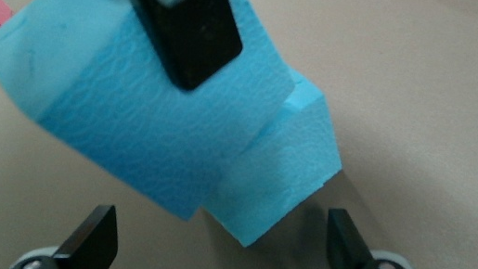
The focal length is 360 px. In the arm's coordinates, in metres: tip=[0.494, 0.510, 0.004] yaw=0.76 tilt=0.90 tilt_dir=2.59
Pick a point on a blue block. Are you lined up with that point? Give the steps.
Blue block: pixel (74, 59)
Spot straight below the gripper: (225, 215)
Offset right in the image ≈ 0.001 m
Offset up in the image ≈ -0.003 m
Image right, in the arm's axes = (cos(yaw), sin(yaw)) = (cos(0.76), sin(0.76)) = (0.725, 0.689)
Image up, in the arm's axes = (-sin(yaw), cos(yaw)) = (-0.689, 0.725)
Move = offset right × image right + offset up × image up = 0.001 × (0.725, 0.689) + (-0.003) × (-0.689, 0.725) = (0.003, -0.001) m
Goal = tip + move = (0.494, 0.510) + (0.003, -0.001) = (0.497, 0.509) m
Length of the move = √(0.003² + (-0.001)²) = 0.003 m
Lined up (within 0.02 m)? 0.003 < 0.02, so yes
